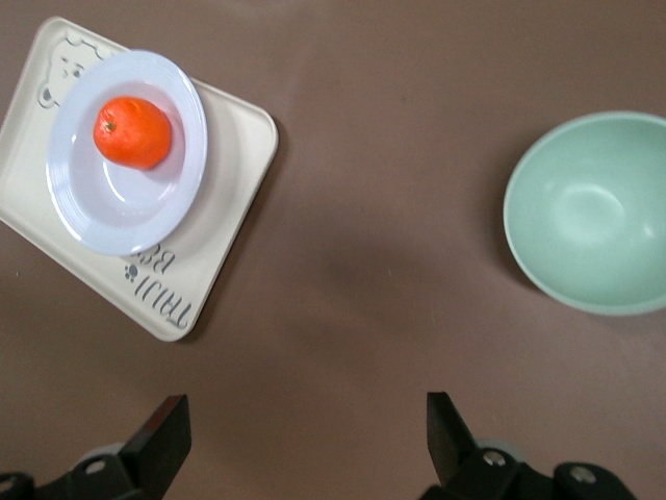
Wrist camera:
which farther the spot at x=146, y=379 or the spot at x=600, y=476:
the spot at x=146, y=379
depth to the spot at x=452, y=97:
35.5 cm
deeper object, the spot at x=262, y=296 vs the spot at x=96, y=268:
the spot at x=96, y=268
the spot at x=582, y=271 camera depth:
30.4 cm
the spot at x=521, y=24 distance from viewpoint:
33.9 cm
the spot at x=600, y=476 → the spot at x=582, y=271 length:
24.8 cm
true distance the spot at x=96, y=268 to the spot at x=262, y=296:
22.5 cm
